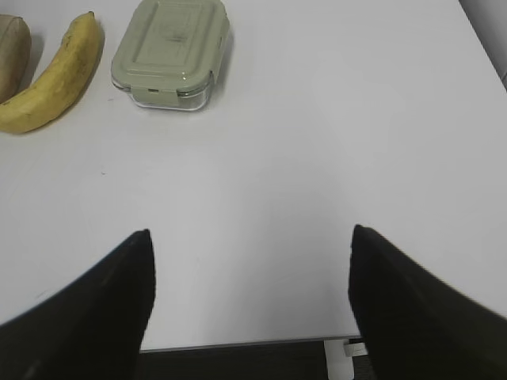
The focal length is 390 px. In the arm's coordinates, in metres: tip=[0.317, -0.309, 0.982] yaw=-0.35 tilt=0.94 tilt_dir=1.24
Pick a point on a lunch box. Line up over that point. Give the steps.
Lunch box: at (171, 51)
Going straight down, the gripper lands at: (253, 341)
Error right in the image ≈ -0.078 m
Error up in the image ≈ 0.264 m
Image right, in the arm's axes = (cos(yaw), sin(yaw)) = (cos(-0.35), sin(-0.35)) = (0.939, -0.343)
Image up, in the arm's axes = (-sin(yaw), cos(yaw)) = (0.343, 0.939)
Move = error right × image right + error up × image up = -0.078 × (0.939, -0.343) + 0.264 × (0.343, 0.939) = (0.017, 0.275) m
Goal = tip + move = (0.317, -0.309) + (0.017, 0.275) = (0.334, -0.034) m
Length of the move = √(0.017² + 0.275²) = 0.276 m
Already lined up (within 0.02 m)? 0.276 ≥ 0.02, so no
